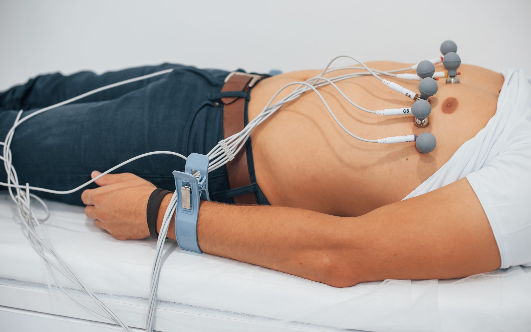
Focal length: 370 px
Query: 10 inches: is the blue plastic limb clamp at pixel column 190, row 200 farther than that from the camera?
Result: Yes.
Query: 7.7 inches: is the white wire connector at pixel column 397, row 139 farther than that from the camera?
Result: Yes.
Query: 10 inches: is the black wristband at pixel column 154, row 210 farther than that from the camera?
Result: Yes.
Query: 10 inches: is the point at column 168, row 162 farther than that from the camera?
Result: Yes.
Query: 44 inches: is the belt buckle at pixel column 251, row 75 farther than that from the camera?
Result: No.
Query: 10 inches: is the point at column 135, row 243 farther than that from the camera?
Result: Yes.
